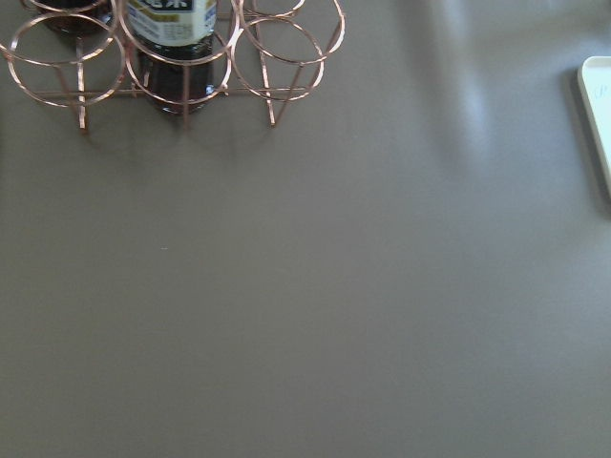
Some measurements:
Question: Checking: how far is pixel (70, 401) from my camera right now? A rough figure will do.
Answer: It's about 0.34 m away.

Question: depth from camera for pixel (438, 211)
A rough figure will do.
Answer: Close to 0.47 m.

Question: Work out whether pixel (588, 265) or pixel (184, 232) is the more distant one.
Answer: Pixel (588, 265) is deeper.

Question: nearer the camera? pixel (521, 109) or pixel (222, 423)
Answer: Closer: pixel (222, 423)

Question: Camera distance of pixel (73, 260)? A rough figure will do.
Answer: Close to 0.36 m.

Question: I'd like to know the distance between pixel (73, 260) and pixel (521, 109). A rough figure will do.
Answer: That's roughly 0.51 m.

